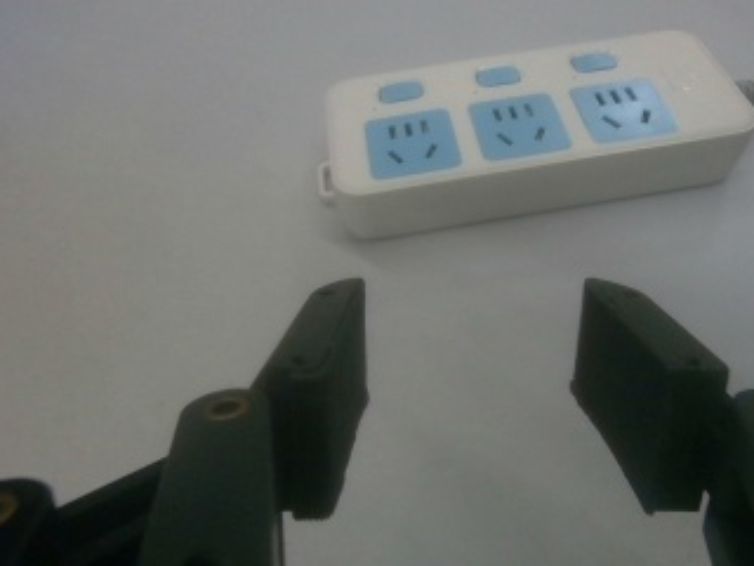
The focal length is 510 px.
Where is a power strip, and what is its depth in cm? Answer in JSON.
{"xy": [474, 140], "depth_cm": 19.7}
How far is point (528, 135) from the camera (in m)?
0.197
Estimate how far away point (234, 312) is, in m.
0.196
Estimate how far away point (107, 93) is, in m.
0.278
